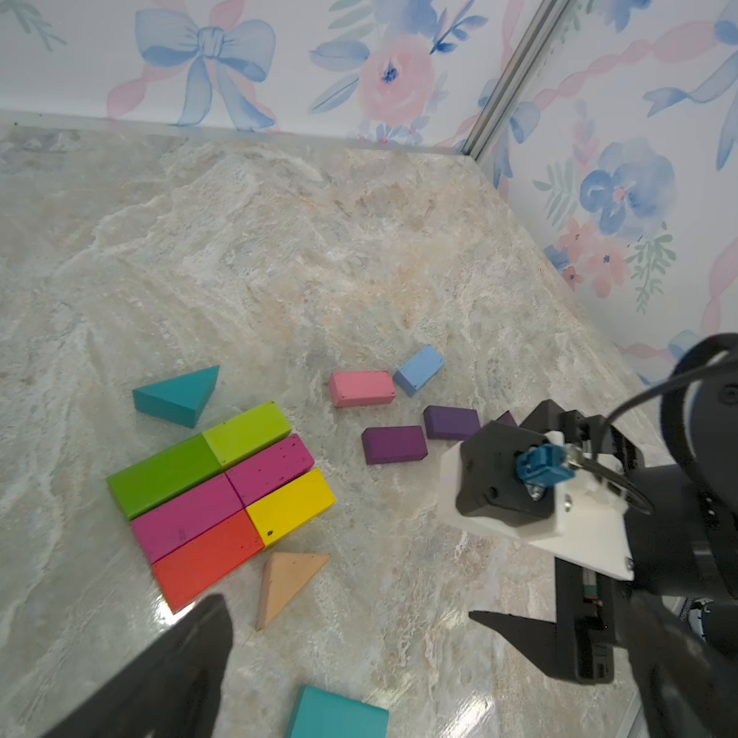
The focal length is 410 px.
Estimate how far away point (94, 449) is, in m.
0.280
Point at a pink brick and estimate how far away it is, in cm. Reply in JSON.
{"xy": [281, 462], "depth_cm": 32.1}
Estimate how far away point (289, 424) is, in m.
0.338
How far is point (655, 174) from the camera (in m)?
0.640
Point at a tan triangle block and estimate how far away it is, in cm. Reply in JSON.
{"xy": [289, 570], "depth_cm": 27.5}
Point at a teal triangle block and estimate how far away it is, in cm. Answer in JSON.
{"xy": [175, 401], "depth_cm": 29.2}
